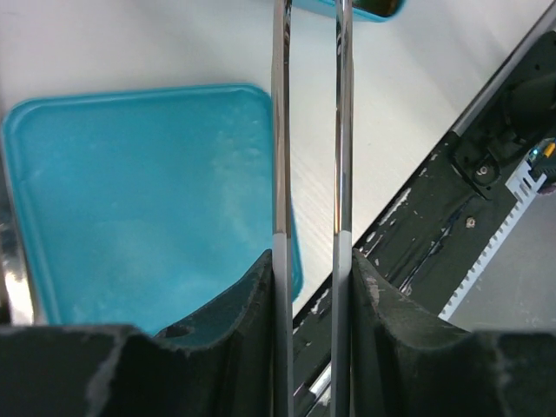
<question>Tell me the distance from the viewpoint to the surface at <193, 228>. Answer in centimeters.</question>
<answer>30.1 cm</answer>
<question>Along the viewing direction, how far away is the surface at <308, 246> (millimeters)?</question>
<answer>328 mm</answer>
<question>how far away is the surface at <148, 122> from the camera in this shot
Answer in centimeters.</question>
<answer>29.0 cm</answer>
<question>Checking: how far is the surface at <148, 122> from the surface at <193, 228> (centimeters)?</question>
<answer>8.6 cm</answer>
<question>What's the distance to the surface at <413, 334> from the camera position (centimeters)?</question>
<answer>6.5 cm</answer>
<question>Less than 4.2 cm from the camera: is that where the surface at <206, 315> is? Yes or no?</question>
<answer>No</answer>
